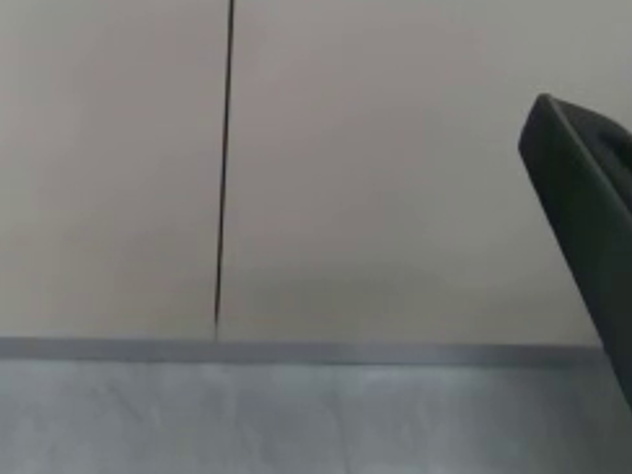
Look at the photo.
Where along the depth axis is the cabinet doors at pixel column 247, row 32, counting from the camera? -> Approximately 0.529 m
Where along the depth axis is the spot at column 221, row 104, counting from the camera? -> Approximately 0.572 m
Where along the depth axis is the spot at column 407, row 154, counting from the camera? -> Approximately 0.628 m
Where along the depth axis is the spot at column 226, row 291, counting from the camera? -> Approximately 0.735 m
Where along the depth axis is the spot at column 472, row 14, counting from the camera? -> Approximately 0.539 m
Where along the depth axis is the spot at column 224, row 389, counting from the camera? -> Approximately 0.892 m
